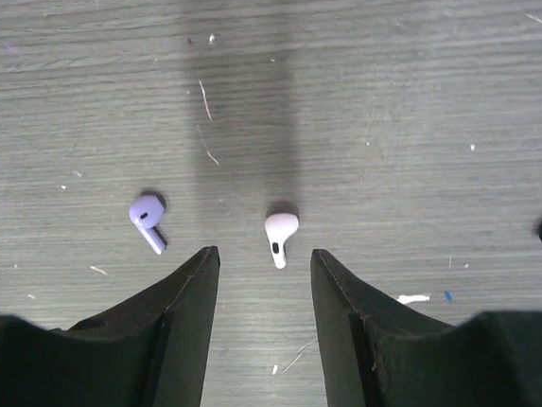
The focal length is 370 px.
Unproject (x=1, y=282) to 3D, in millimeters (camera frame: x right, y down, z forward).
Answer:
(-156, 46, 211)

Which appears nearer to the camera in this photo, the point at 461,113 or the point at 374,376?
the point at 374,376

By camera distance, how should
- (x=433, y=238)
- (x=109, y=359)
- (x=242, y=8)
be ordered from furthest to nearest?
(x=433, y=238)
(x=242, y=8)
(x=109, y=359)

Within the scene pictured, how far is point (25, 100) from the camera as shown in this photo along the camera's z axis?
16.6 cm

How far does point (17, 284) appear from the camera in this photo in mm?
211

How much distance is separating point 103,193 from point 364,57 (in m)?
0.137

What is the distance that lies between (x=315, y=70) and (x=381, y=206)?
0.073m

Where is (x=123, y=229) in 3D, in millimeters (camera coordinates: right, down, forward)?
(-77, 14, 193)

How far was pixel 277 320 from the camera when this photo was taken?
0.217 metres

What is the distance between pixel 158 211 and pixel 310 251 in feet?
0.263

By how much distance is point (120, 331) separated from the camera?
0.068 metres

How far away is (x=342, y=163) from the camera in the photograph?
0.174 m

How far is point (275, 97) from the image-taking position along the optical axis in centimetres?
16.2

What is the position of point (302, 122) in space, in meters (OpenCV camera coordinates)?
(0.014, -0.036, 0.167)

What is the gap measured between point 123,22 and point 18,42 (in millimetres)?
46

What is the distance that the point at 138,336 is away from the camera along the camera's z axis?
62 mm

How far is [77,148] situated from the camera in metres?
0.174

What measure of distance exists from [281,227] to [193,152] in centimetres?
5.4

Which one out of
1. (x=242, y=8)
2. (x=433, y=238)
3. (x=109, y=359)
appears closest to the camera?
(x=109, y=359)

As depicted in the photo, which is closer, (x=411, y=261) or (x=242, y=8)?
(x=242, y=8)

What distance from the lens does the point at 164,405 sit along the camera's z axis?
74 millimetres

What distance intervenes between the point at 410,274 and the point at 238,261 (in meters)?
0.094

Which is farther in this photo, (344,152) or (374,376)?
(344,152)
